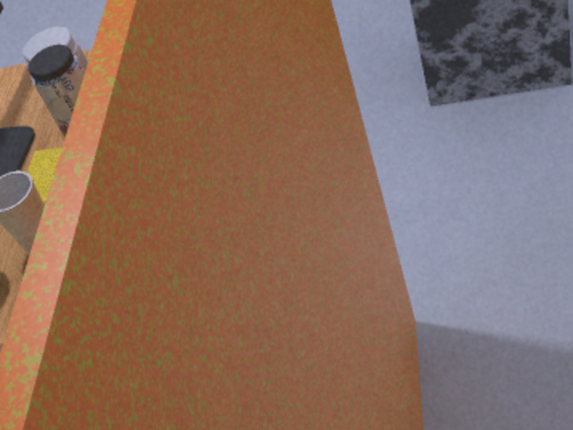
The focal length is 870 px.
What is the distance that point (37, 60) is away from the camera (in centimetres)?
120.4

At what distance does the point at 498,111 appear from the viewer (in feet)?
7.587

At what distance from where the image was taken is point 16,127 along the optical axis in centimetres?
130.1

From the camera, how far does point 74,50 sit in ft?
4.173

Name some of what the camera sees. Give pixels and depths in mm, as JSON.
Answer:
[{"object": "cup", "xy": [23, 212], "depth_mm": 1043}]

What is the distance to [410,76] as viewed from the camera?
8.129 feet

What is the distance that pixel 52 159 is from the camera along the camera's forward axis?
1202 millimetres

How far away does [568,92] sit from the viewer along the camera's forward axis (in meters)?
2.300
